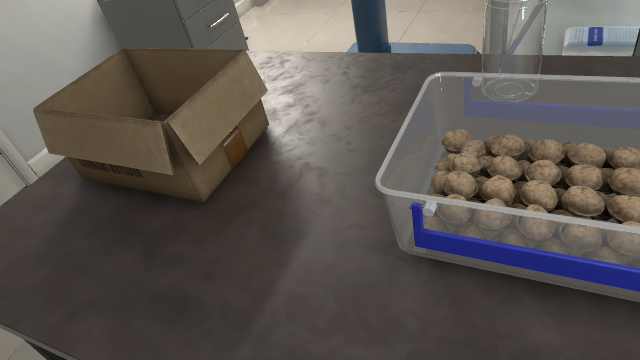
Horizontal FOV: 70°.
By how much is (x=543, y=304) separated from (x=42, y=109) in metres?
0.712

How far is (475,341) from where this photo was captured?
0.427 m

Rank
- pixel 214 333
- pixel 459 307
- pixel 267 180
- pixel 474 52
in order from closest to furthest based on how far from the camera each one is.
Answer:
pixel 459 307 < pixel 214 333 < pixel 267 180 < pixel 474 52

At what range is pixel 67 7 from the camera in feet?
7.529

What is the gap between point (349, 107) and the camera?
78.2 cm

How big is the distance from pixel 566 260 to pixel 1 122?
2.409 metres

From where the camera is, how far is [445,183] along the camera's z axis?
0.529 m

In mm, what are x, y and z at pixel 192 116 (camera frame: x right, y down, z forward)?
(-170, -85, 606)

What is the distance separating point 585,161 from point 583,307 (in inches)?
6.74

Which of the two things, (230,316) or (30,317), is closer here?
(230,316)

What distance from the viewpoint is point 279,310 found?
0.496m

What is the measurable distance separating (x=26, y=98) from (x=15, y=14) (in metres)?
0.380

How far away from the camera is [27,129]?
220.0 centimetres

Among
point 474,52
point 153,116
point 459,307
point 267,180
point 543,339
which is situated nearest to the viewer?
point 543,339

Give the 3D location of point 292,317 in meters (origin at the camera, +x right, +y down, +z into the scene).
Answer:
(-0.029, 0.147, 0.486)

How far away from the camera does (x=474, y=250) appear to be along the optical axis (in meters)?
0.438

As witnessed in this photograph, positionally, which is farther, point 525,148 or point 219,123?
point 219,123

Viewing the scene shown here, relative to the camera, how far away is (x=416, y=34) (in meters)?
2.670

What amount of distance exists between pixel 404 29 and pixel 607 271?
258.1 centimetres

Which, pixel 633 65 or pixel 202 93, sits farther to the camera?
pixel 633 65

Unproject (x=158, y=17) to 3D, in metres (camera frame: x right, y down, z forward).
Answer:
(-0.817, -0.822, 2.303)

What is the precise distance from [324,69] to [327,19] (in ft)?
7.814

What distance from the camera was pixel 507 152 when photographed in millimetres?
549
